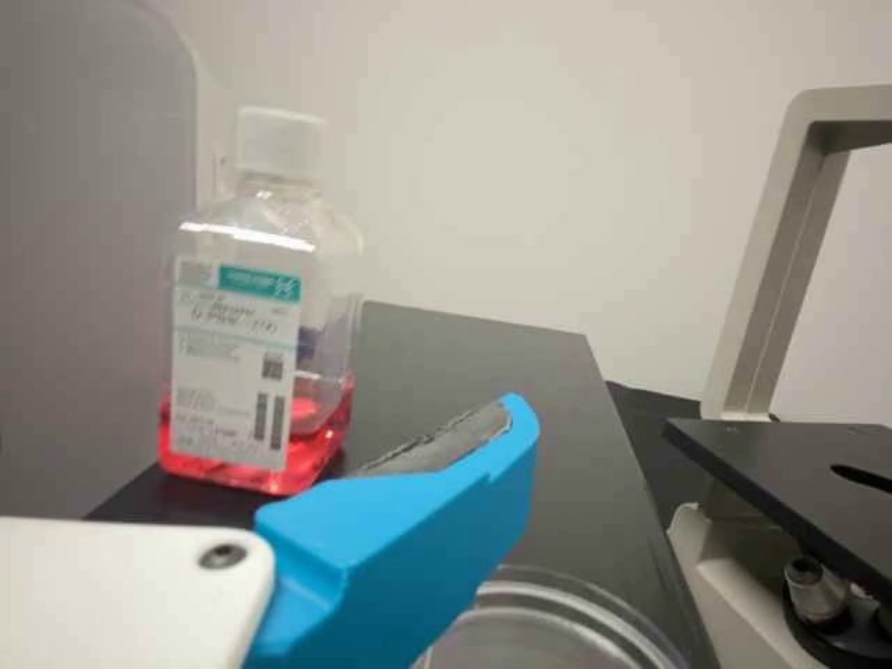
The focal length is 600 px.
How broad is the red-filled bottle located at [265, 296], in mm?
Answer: 88 mm.
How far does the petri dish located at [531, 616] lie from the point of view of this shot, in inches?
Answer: 8.4 in.
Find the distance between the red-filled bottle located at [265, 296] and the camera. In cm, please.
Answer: 26.6 cm.
